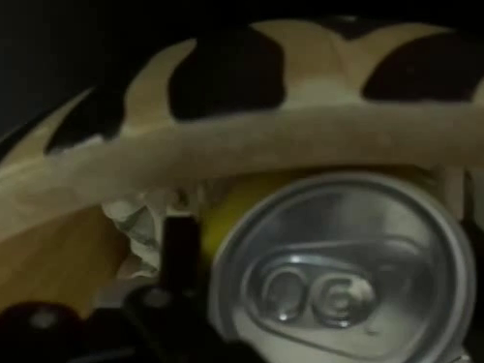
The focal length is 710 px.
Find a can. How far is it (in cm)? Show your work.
Pixel: (343, 261)
Edge pixels: (253, 206), (447, 361)
Size in pixels = sqrt((447 - 253)^2 + (361 - 206)^2) = 248 px
Actual size: about 5.3 cm
Depth = focal length * actual size / size in pixels = 710 * 5.3 / 248 = 15.2 cm
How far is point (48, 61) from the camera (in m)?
0.298
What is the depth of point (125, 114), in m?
0.132
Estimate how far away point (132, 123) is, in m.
0.127
